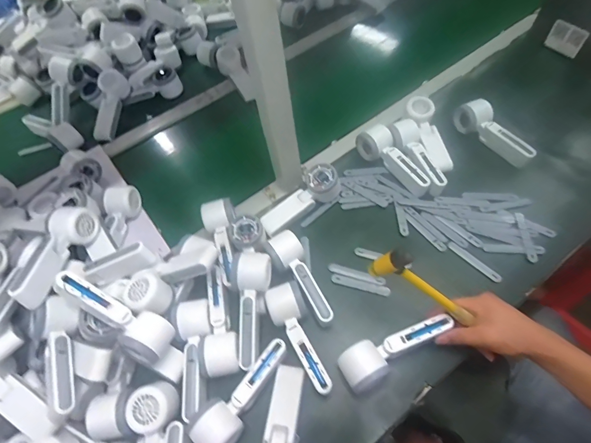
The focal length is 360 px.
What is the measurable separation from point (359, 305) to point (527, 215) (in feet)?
1.124

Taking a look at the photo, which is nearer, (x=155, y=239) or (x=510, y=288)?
(x=510, y=288)

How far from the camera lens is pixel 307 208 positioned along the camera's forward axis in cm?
65.2

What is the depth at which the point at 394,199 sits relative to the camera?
0.668 m

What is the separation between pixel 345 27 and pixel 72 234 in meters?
0.954

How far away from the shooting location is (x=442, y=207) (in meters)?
0.652

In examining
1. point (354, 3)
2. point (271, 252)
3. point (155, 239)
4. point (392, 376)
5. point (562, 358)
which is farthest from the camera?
point (354, 3)

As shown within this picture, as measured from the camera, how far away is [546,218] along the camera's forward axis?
62.7 cm

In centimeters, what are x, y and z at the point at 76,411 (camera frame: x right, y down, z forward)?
(-30.8, 26.6, 50.6)

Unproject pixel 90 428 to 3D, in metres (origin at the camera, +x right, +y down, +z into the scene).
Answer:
(-0.268, 0.271, 0.472)

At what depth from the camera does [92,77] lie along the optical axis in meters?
0.845

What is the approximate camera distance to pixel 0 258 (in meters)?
0.528

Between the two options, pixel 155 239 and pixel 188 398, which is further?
pixel 155 239

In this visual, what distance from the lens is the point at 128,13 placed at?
881 mm

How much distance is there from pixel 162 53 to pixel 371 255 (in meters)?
0.742

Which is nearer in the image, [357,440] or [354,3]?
[357,440]

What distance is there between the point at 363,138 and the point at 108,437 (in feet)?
2.047

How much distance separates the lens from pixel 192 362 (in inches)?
20.06

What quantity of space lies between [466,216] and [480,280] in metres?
0.122

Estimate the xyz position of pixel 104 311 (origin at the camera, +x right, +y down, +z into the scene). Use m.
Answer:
(-0.249, 0.118, 0.471)

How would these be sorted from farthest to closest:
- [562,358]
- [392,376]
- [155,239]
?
1. [155,239]
2. [392,376]
3. [562,358]

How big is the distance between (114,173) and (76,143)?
0.144 meters

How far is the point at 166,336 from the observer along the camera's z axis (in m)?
0.497
